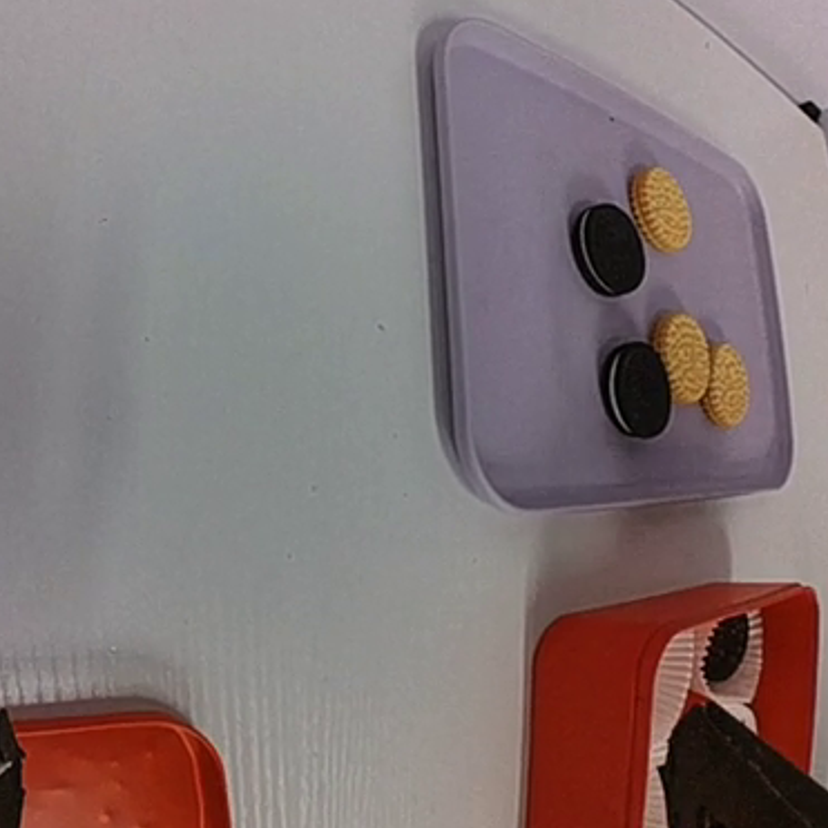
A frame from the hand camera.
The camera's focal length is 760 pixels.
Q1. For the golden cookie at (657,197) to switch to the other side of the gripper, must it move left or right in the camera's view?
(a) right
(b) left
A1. b

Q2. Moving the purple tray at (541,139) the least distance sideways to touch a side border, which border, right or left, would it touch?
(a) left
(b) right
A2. b

